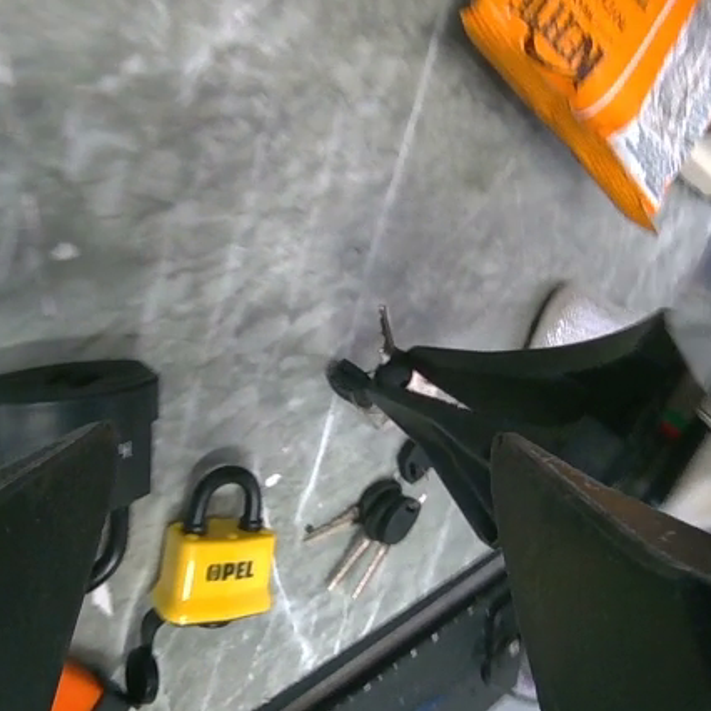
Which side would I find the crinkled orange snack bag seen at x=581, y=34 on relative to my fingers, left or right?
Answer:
right
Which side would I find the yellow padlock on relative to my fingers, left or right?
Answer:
left
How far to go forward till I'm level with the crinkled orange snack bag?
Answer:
20.2 centimeters
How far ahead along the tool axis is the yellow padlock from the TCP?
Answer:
2.4 centimeters
